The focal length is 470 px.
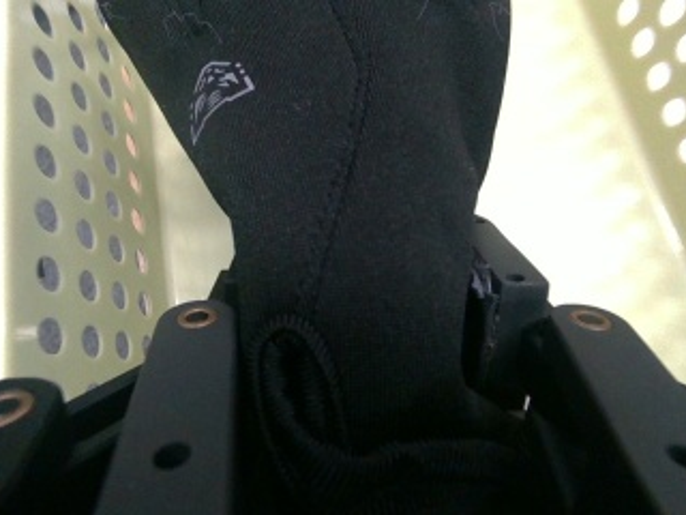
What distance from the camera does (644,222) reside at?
17.4 cm

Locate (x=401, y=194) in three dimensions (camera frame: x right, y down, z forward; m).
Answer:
(0.010, -0.010, 0.076)

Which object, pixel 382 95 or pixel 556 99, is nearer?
pixel 382 95

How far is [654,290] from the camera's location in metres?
0.167

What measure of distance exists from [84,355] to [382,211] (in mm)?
92

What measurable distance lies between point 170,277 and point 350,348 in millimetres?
119

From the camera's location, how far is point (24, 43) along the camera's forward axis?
0.122 metres

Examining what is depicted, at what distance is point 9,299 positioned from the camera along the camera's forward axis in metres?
0.098

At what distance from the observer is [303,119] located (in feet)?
0.255

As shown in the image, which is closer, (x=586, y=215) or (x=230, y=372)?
(x=230, y=372)

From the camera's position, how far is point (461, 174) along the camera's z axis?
0.264ft

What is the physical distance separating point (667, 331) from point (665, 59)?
0.096 metres

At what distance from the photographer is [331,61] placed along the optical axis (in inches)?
3.06

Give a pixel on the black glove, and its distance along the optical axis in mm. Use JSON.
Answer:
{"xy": [354, 204], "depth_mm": 74}

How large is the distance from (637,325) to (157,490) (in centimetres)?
16.9

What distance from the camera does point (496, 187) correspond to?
177 mm

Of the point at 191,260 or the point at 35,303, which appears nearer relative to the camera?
the point at 35,303

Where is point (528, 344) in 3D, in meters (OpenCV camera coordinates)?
(0.032, 0.015, 0.081)
